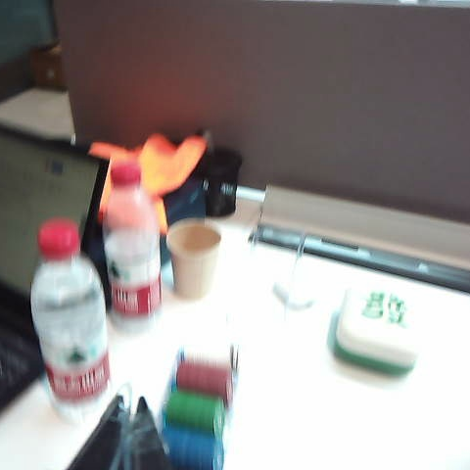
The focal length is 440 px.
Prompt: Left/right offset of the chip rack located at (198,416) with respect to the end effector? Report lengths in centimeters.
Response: I'd say 3.2 centimeters to the right.

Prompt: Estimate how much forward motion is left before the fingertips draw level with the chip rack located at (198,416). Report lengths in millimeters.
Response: Something like 225 millimeters.

